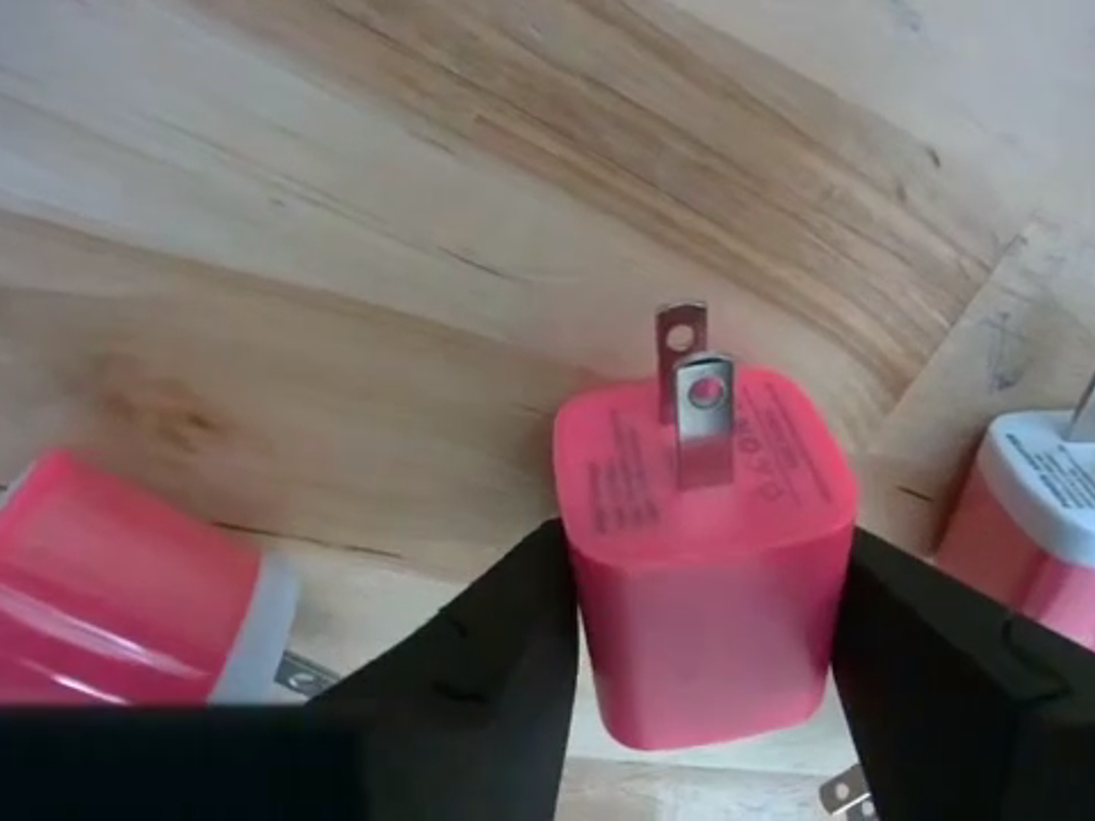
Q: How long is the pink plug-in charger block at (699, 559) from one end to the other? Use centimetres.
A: 5.6 cm.
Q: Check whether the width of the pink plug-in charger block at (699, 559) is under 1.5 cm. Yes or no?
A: No.
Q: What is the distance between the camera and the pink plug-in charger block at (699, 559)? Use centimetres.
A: 7.6 cm.
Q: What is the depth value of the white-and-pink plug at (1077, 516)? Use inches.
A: 3.9 in.
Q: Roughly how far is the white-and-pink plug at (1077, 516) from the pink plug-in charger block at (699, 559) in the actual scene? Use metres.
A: 0.059 m.
